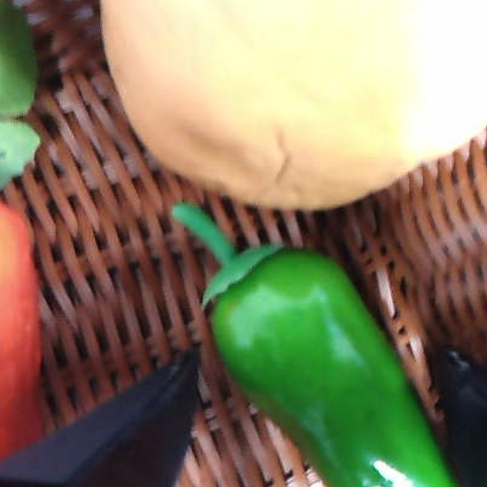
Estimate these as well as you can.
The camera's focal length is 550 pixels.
Which side edge, right or left, would the pepper seen at (x=329, y=393) leave the frame through if it took the shortest horizontal path out?
Answer: right
If the pepper seen at (x=329, y=393) were pushed directly away from the centre of the photo, which way would it move in the image, left or right?
Answer: right
